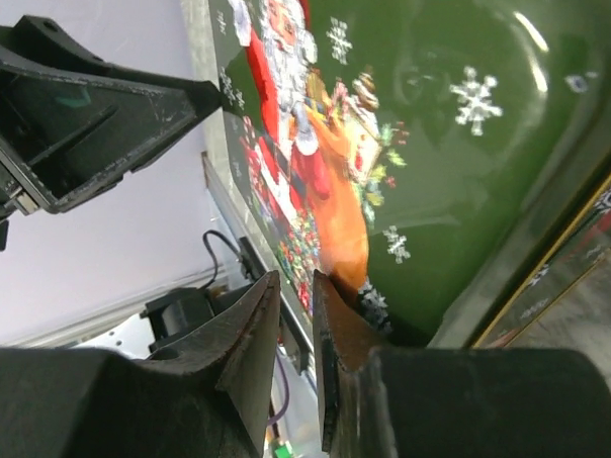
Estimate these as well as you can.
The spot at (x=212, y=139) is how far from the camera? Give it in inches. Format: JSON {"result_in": 22.5}
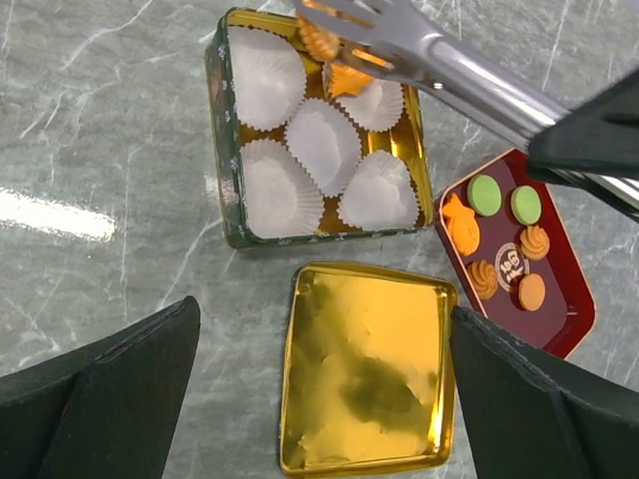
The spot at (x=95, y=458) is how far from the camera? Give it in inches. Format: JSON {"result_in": 3.5}
